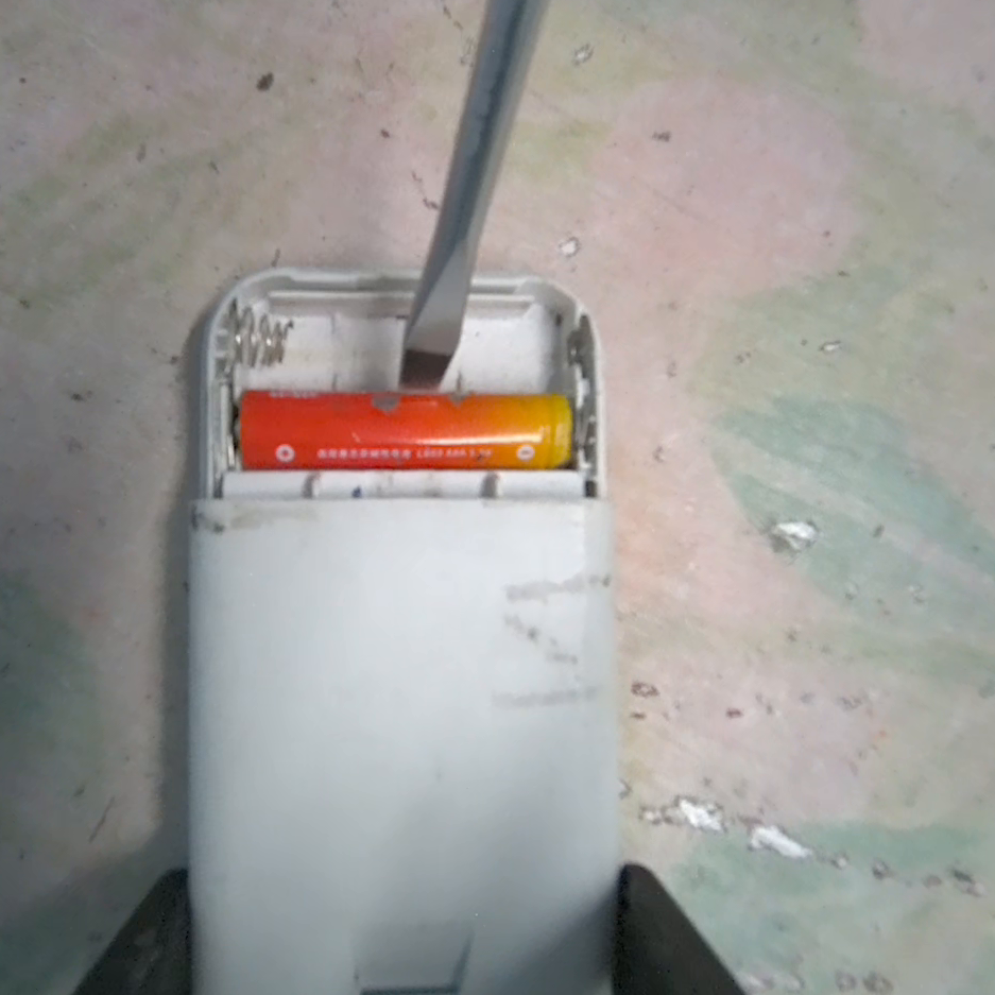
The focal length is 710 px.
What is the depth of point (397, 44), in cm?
10.9
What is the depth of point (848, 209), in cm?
10.7
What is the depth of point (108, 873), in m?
0.103
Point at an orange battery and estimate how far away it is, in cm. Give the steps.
Position in the image: (295, 430)
Edges: (239, 430), (571, 430)
Apparent size = 571 - 239 = 332 px
Actual size ≈ 4.3 cm
Distance from the camera = focal length * actual size / apparent size = 710 * 4.3 / 332 = 9.2 cm
